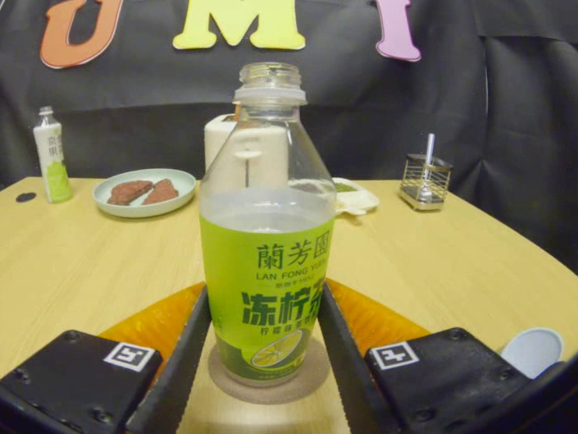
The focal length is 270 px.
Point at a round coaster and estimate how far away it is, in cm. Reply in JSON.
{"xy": [315, 362], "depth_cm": 14.5}
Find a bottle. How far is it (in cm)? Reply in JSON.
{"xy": [268, 188], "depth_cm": 10.2}
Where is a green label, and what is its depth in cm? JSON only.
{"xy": [264, 267], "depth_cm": 9.9}
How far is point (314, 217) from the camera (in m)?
0.102
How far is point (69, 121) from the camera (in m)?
0.560
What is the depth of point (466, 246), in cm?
29.0
